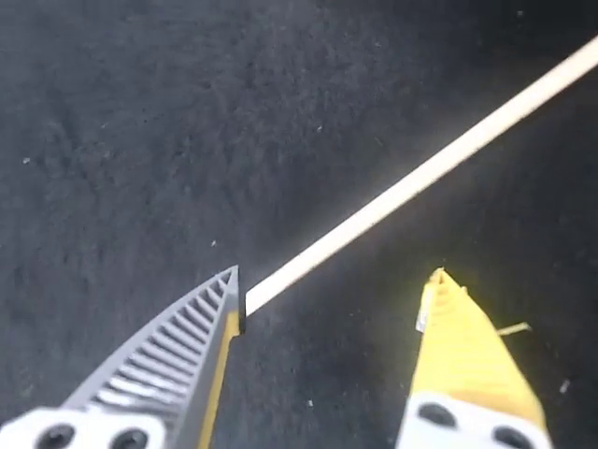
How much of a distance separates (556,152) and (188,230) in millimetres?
119

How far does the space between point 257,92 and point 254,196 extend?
0.035 metres

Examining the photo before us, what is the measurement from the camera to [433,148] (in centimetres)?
13.2

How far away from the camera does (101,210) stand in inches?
6.24

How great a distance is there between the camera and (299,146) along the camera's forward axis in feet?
0.464

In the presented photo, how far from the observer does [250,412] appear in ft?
0.487

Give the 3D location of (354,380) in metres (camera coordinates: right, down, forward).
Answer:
(0.022, 0.053, 0.139)

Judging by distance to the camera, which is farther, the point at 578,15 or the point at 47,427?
the point at 578,15

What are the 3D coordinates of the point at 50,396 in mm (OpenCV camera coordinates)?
(-92, 68, 164)

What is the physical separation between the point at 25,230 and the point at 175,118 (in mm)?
75

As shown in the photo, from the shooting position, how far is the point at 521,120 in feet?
0.413

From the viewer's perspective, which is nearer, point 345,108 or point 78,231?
point 345,108

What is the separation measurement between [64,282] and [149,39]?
0.315 feet

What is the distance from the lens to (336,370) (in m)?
0.141

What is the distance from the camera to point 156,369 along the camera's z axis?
0.088 m

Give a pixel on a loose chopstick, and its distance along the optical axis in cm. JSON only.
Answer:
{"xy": [420, 178], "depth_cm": 13.2}

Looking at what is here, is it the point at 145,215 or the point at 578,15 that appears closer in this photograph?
the point at 578,15

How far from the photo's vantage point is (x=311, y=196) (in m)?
0.141
